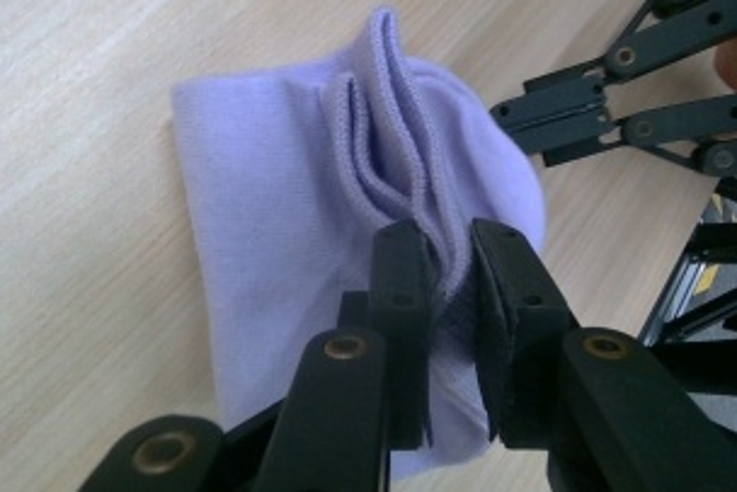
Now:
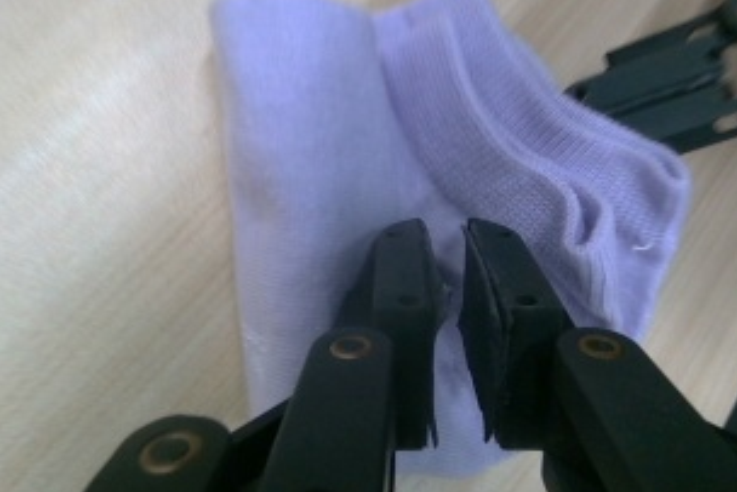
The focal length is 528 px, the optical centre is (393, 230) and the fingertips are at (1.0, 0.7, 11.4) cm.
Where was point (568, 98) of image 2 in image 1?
[490, 115]
